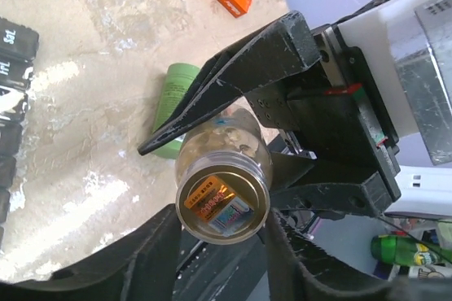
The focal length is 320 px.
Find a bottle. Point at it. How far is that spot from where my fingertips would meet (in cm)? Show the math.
Where the fingertips would meet: pixel (222, 211), depth ≈ 14.8 cm
Bottle: pixel (396, 250), depth ≈ 76.3 cm
Forward = object depth - fingertip depth = 76.3 - 14.8 = 61.5 cm
Right of the fingertips ≈ 38.7 cm
Down from the fingertips ≈ 19.7 cm
Distance = √(forward² + right² + down²) = √(61.5² + 38.7² + 19.7²) = 75.3 cm
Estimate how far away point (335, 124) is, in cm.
15.3
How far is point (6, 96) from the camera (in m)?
0.260
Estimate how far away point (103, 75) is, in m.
0.344
